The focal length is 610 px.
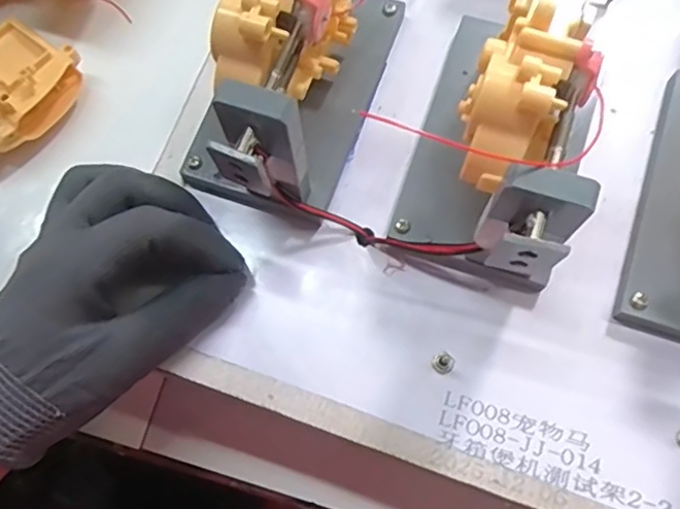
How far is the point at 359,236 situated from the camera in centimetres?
27.5

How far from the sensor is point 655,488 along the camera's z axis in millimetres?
241

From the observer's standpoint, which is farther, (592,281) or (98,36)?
(98,36)

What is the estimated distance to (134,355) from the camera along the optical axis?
0.802ft

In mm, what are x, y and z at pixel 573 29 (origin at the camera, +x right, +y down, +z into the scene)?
(80, -78, 219)

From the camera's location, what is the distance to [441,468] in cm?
24.4

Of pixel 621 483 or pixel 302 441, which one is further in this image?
pixel 302 441

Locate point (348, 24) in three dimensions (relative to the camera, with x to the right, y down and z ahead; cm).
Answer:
(0.4, -10.4, 28.0)

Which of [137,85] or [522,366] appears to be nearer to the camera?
[522,366]

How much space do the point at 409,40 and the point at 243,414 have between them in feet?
0.708

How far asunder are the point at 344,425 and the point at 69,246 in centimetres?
13.3

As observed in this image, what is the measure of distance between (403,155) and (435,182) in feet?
0.085

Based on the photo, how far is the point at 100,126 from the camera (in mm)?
389

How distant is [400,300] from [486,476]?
78 millimetres

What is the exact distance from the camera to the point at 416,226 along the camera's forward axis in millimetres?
267

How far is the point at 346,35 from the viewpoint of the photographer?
0.276 metres

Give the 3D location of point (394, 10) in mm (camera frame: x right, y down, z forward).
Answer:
(26, -118, 302)

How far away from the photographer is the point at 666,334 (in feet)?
0.839

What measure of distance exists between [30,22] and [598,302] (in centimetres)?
38.3

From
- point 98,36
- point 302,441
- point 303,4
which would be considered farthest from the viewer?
point 98,36

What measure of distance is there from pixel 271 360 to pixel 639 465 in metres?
0.151

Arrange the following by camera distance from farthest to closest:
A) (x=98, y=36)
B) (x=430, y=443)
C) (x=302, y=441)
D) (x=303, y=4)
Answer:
(x=98, y=36), (x=302, y=441), (x=430, y=443), (x=303, y=4)

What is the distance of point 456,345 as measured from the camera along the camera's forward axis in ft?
0.853
